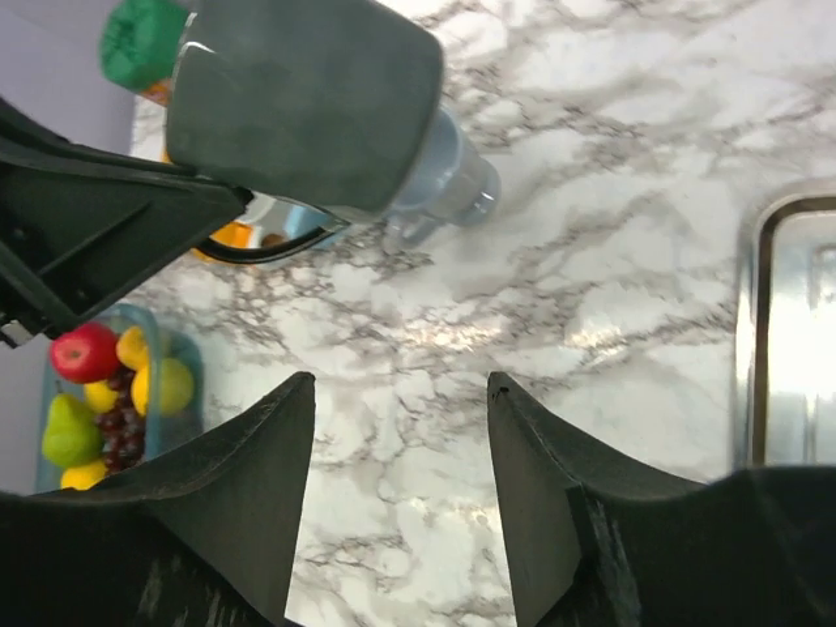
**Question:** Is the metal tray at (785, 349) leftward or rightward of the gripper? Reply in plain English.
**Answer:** It's right for the metal tray.

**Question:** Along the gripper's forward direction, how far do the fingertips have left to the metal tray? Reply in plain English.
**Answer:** Approx. 11.9 cm.

